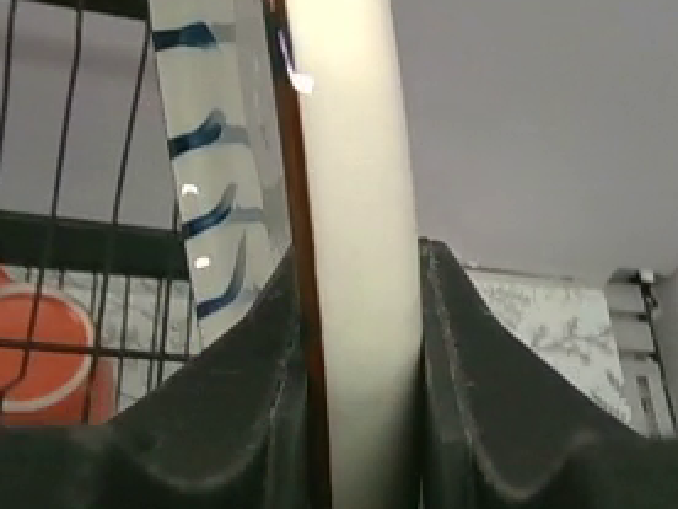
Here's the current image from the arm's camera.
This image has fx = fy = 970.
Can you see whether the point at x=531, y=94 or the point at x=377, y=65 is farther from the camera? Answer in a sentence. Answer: The point at x=531, y=94 is farther.
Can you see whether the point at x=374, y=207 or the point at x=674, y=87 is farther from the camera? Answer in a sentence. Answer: The point at x=674, y=87 is farther.
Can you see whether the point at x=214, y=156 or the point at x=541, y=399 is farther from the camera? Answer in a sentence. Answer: The point at x=214, y=156 is farther.
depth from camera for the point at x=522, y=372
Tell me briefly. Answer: Roughly 0.094 metres.
